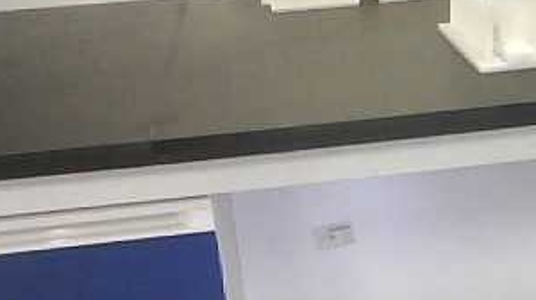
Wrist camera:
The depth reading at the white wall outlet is 51.0 inches.
